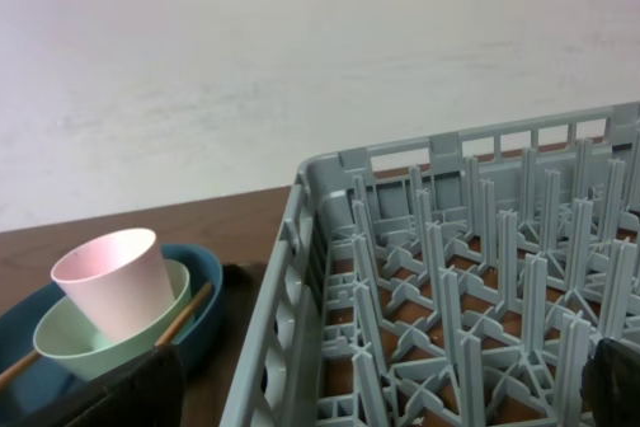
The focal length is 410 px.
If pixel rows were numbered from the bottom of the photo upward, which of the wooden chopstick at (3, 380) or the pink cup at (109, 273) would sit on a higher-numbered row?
The pink cup.
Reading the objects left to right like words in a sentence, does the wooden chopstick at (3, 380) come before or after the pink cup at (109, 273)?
Before.
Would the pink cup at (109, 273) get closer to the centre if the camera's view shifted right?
No.
